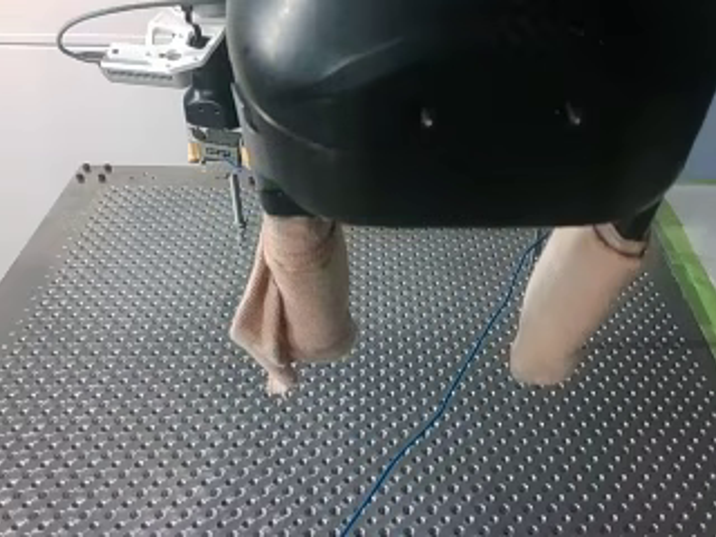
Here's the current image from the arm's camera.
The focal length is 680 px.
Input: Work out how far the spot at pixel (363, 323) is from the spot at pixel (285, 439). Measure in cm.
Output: 18
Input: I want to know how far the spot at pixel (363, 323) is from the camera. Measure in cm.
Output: 75
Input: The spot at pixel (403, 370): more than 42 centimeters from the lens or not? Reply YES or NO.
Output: YES
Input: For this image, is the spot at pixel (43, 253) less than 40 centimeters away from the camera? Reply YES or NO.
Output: NO
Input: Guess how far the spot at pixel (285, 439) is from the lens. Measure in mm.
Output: 618
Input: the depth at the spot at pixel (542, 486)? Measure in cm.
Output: 57
